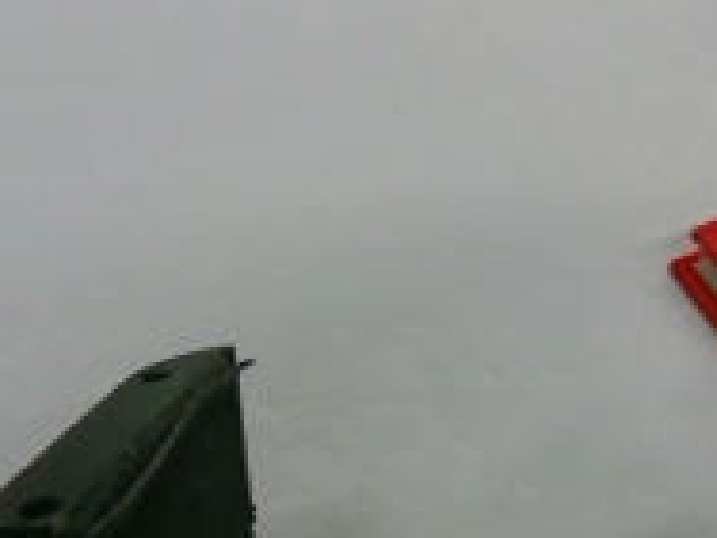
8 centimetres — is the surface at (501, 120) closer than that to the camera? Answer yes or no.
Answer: no
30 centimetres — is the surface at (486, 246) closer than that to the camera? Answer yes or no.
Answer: yes
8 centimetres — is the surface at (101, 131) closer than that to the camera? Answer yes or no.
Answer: no
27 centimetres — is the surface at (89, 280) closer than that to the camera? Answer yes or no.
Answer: yes
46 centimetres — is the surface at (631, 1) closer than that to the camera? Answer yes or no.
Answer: yes
